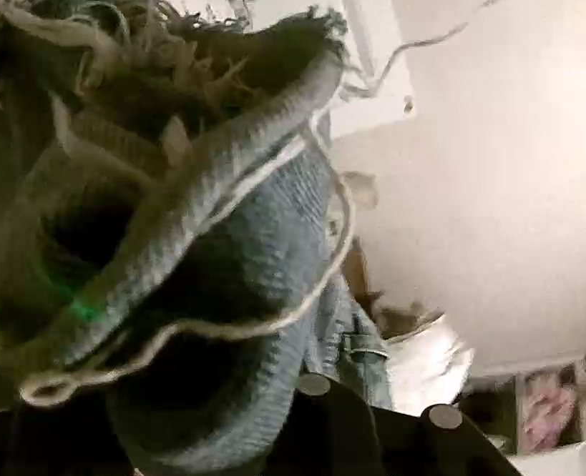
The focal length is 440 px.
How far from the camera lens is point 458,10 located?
117.2 centimetres

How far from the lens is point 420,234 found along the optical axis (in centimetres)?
182.7

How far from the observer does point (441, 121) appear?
1452mm

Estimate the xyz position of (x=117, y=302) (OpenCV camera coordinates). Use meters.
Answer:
(-0.023, 0.009, 0.055)

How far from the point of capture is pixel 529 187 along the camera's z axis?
1572 mm

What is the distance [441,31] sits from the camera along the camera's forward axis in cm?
123.2

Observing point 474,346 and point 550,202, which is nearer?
point 550,202

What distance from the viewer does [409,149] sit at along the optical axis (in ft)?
5.093

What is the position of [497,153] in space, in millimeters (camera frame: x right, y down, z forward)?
(780, -285, 1500)

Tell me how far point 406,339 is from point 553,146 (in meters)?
0.914

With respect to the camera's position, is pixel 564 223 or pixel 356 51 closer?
pixel 356 51

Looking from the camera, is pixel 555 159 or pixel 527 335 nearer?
pixel 555 159

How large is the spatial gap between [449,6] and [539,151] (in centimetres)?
65.3

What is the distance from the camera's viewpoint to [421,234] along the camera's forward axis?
5.987 ft

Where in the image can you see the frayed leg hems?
(158, 175)

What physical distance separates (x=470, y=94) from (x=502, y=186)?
0.419 meters

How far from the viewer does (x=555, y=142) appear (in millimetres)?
1423

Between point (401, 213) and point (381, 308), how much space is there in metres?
0.563
